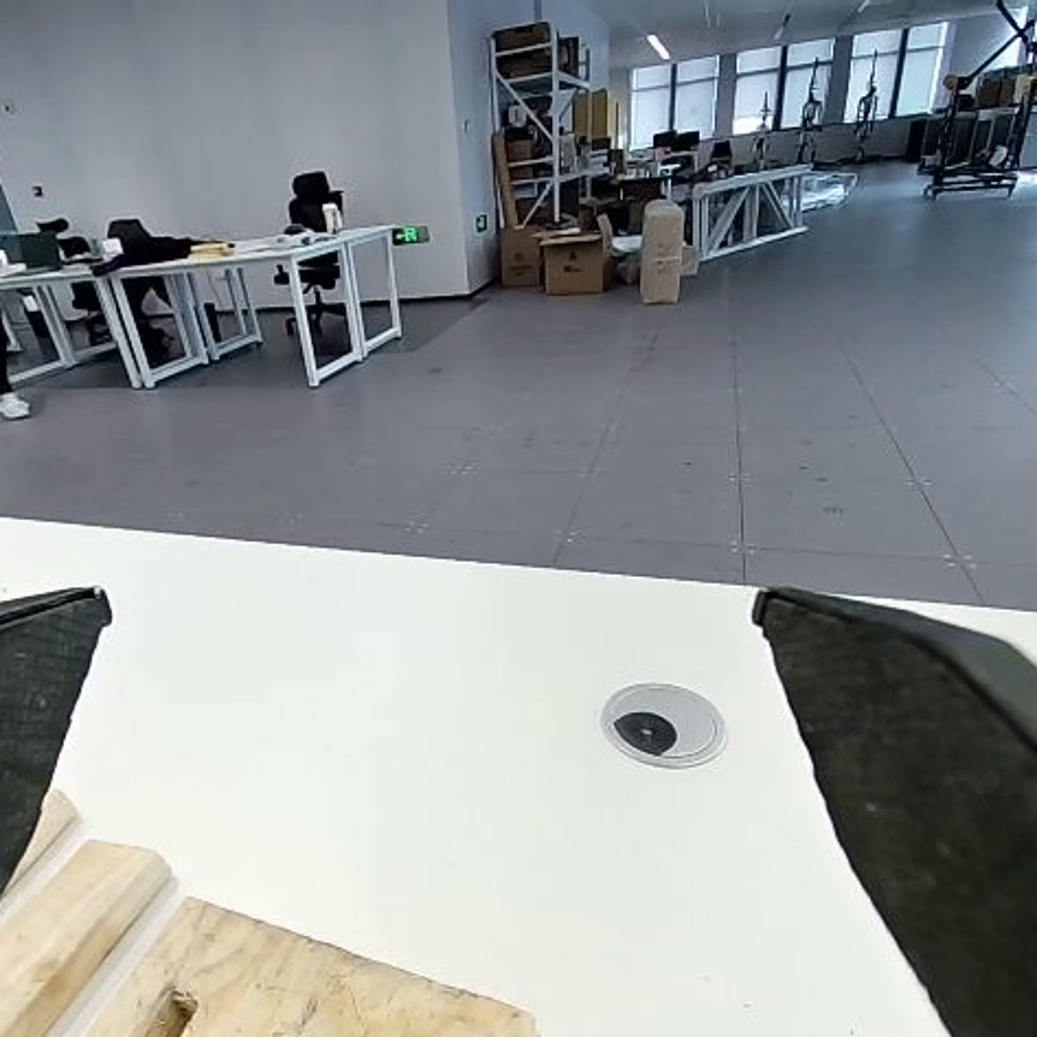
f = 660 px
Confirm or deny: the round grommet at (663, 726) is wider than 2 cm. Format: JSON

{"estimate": true}

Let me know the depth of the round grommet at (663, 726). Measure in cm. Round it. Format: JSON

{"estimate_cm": 33}

